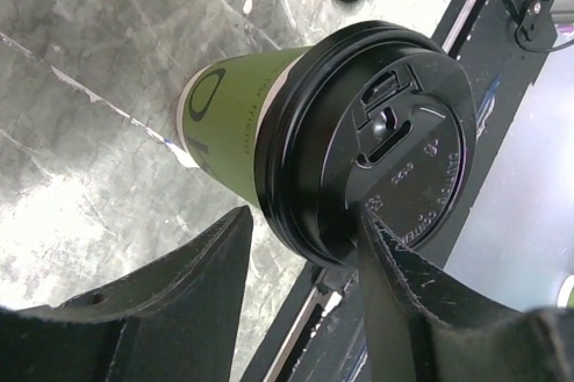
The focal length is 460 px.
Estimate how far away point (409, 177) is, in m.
0.154
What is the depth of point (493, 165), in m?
0.441
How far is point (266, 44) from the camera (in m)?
0.257
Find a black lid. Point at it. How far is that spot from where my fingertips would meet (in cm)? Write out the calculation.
Where the fingertips would meet: pixel (303, 220), depth ≈ 14.9 cm
Black lid: pixel (367, 125), depth ≈ 13.7 cm
Forward = object depth − fingertip depth = 13.7 − 14.9 = -1.2 cm
Right of the fingertips ≈ 2.0 cm
Down from the fingertips ≈ -3.0 cm
Total distance = √(forward² + right² + down²) = √((-1.2)² + 2.0² + (-3.0)²) = 3.8 cm
